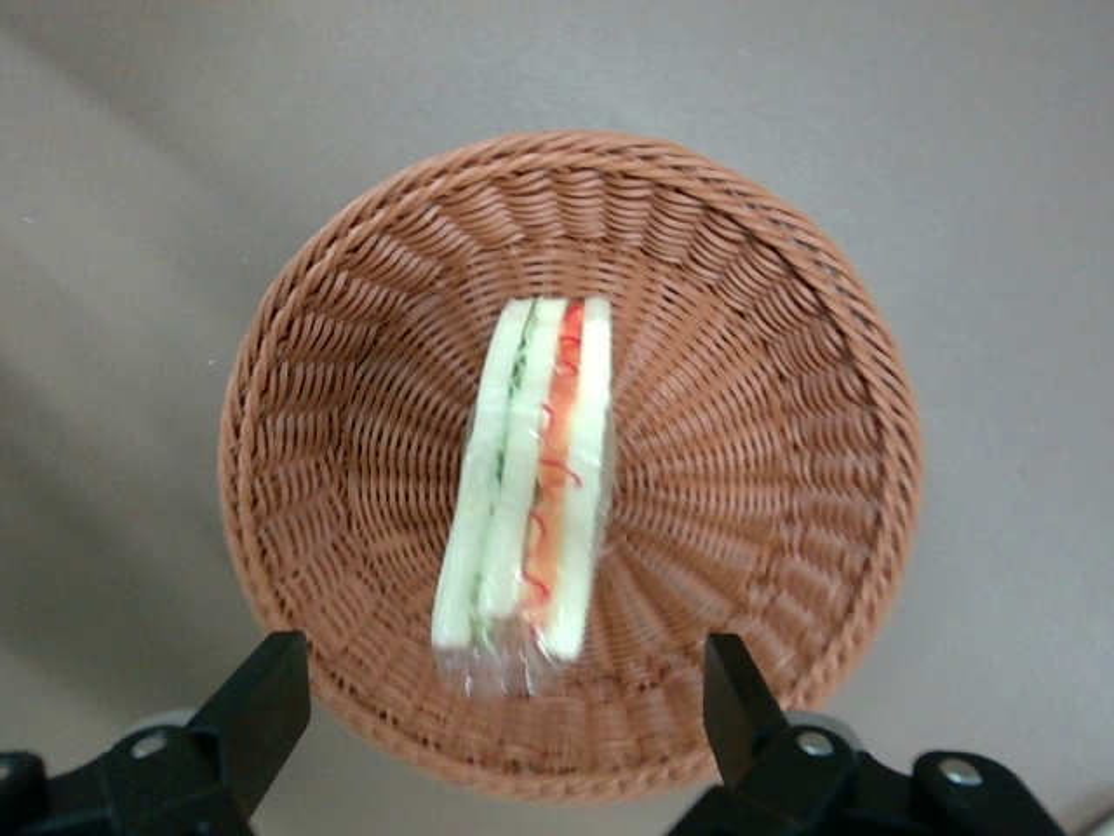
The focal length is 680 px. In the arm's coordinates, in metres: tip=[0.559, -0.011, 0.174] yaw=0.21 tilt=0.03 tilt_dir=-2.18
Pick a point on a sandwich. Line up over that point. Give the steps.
Sandwich: pixel (528, 479)
Where the gripper would land: (528, 547)
Error right in the picture ≈ -0.001 m
Error up in the picture ≈ 0.019 m
Picture right, in the arm's axes = (cos(yaw), sin(yaw)) = (cos(0.21), sin(0.21)) = (0.978, 0.208)
Picture up, in the arm's axes = (-sin(yaw), cos(yaw)) = (-0.208, 0.978)
Move = error right × picture right + error up × picture up = -0.001 × (0.978, 0.208) + 0.019 × (-0.208, 0.978) = (-0.005, 0.018) m
Goal = tip + move = (0.559, -0.011) + (-0.005, 0.018) = (0.554, 0.007) m
Length of the move = √((-0.005)² + 0.018²) = 0.019 m
Lined up already (within 0.02 m)? 0.019 < 0.02, so yes
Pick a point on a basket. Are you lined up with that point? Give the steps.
Basket: pixel (765, 438)
Where the gripper would land: (528, 547)
Error right in the picture ≈ 0.105 m
Error up in the picture ≈ 0.018 m
Picture right, in the arm's axes = (cos(yaw), sin(yaw)) = (cos(0.21), sin(0.21)) = (0.978, 0.208)
Picture up, in the arm's axes = (-sin(yaw), cos(yaw)) = (-0.208, 0.978)
Move = error right × picture right + error up × picture up = 0.105 × (0.978, 0.208) + 0.018 × (-0.208, 0.978) = (0.099, 0.039) m
Goal = tip + move = (0.559, -0.011) + (0.099, 0.039) = (0.658, 0.028) m
Length of the move = √(0.099² + 0.039²) = 0.106 m
Lined up (within 0.02 m)? 0.106 ≥ 0.02, so no
